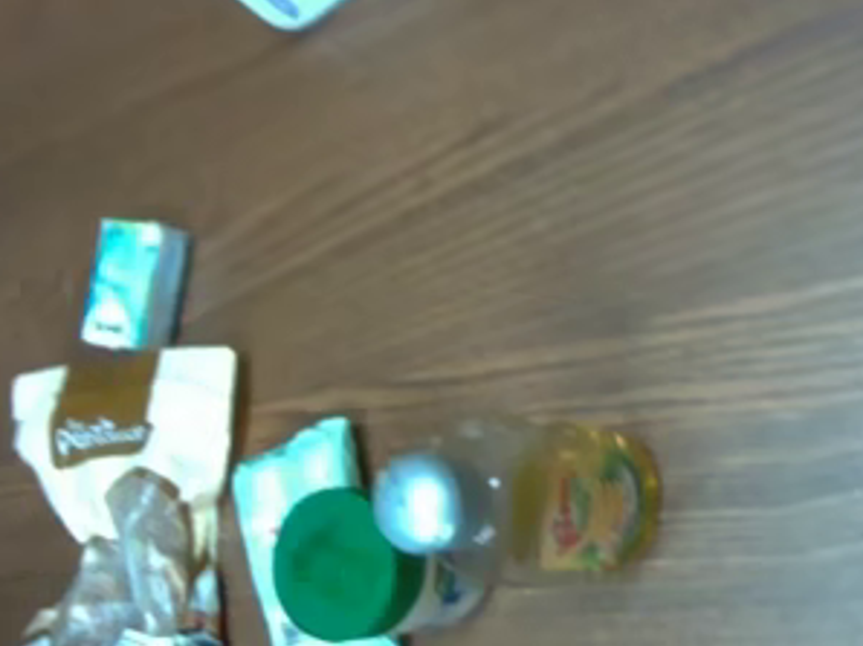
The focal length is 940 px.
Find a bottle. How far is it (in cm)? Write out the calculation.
Pixel: (522, 499)
Edge pixels: (516, 421), (516, 580)
Size in pixels = 580 - 421 = 159 px
Physical size ≈ 5.6 cm
Distance from the camera = focal length * physical size / size in pixels = 940 * 5.6 / 159 = 33.1 cm
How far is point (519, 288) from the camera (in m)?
0.46
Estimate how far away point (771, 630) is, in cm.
39.8
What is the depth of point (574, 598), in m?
0.44
